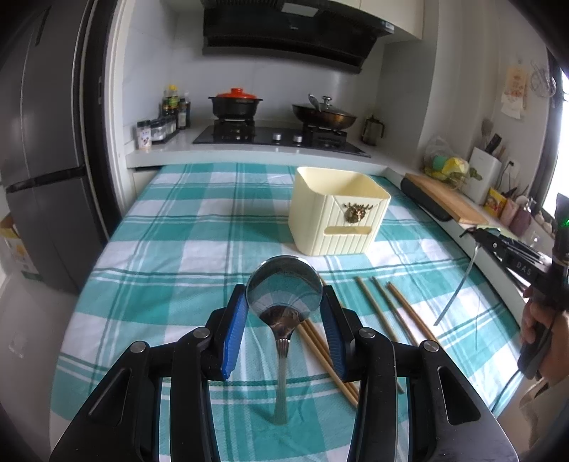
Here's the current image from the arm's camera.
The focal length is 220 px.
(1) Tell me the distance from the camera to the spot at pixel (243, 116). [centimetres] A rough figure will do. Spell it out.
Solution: Eighty-six centimetres
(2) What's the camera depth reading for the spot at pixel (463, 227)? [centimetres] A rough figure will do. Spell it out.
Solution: Forty-six centimetres
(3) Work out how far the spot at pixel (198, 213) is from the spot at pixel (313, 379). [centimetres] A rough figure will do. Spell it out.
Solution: Forty centimetres
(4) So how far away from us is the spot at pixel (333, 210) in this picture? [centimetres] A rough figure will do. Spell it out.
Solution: Thirty-four centimetres
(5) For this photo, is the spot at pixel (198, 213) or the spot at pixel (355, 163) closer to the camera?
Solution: The spot at pixel (198, 213)
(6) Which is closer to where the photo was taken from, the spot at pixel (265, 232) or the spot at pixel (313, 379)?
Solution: The spot at pixel (313, 379)
